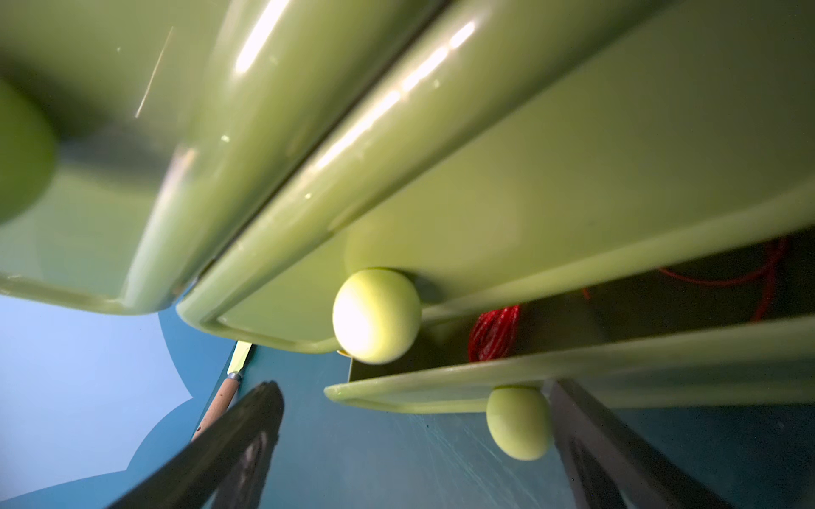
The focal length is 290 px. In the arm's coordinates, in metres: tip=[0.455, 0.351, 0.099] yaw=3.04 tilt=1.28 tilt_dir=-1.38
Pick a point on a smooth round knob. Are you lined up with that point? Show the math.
Smooth round knob: pixel (518, 423)
Going straight down, the gripper lands at: (525, 436)
Offset right in the image ≈ 0.023 m, after correcting for the viewing angle (in raw pixels, the point is left of the landing spot)
Offset up in the image ≈ -0.004 m
Image right, in the arm's axes = (cos(yaw), sin(yaw)) = (cos(3.04), sin(3.04)) = (-0.995, 0.101)
Image up, in the arm's axes = (-sin(yaw), cos(yaw)) = (-0.101, -0.995)
Move = offset right × image right + offset up × image up = 0.023 × (-0.995, 0.101) + (-0.004) × (-0.101, -0.995) = (-0.022, 0.006) m
New position = tip + move = (0.455, 0.351) + (-0.022, 0.006) = (0.433, 0.357) m
Distance to move = √((-0.022)² + 0.006²) = 0.023 m
Lined up (within 0.02 m)? 0.023 ≥ 0.02, so no
